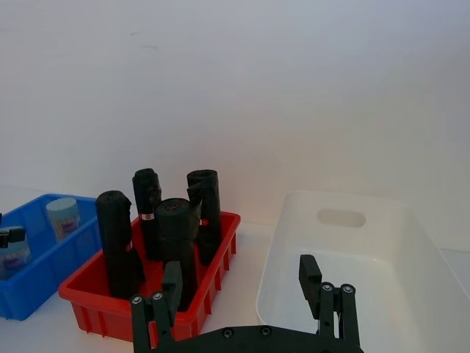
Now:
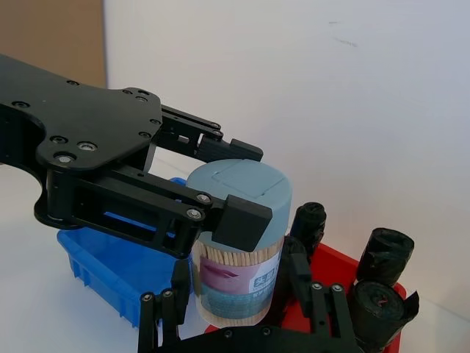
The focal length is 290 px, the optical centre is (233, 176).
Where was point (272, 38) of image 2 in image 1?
[96, 55]
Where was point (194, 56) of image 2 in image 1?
[38, 85]
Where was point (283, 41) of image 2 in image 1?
[105, 56]
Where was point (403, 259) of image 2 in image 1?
[210, 185]
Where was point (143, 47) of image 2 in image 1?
out of view
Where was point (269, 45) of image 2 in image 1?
[96, 62]
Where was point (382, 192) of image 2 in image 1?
[215, 153]
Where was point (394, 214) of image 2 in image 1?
[229, 167]
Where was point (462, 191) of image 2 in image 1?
[260, 134]
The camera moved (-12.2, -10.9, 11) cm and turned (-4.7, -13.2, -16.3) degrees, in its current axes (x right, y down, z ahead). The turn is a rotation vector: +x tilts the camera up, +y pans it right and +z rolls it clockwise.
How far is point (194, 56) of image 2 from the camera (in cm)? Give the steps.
Same point in image 1: (38, 85)
Lens distortion: small
Corrected for the turn = (38, 85) rotated by (4.7, 13.2, 16.3) degrees = (150, 31)
Shift in x = 150 − 194 = -44 px
Pixels from centre = 150 − 233 = -83 px
Depth = (focal length × move right − pixels from centre × move ahead) / shift = (290 × (-12.2) − (-83) × 11) / (-44) = (-3538 − (-913)) / (-44) = -2625 / (-44) = 59.7 cm
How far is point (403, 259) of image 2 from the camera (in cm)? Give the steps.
Same point in image 1: (210, 185)
Lens distortion: small
Corrected for the turn = (210, 185) rotated by (4.7, 13.2, 16.3) degrees = (278, 164)
Shift in x = 278 − 403 = -125 px
Pixels from centre = 278 − 233 = 45 px
Depth = (focal length × move right − pixels from centre × move ahead) / shift = (290 × (-12.2) − 45 × 11) / (-125) = (-3538 − 495) / (-125) = -4033 / (-125) = 32.3 cm
